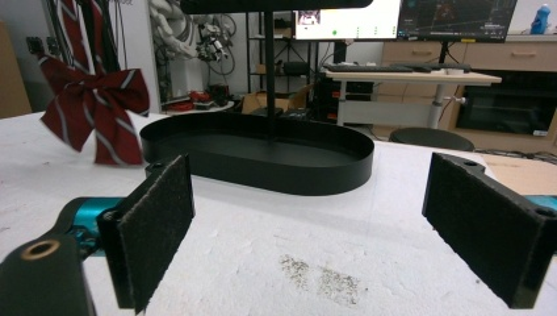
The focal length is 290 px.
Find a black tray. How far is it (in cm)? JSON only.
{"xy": [234, 159], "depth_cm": 28.5}
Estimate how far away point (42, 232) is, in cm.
21.8
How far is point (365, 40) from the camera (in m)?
1.654
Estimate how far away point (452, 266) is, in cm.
18.8
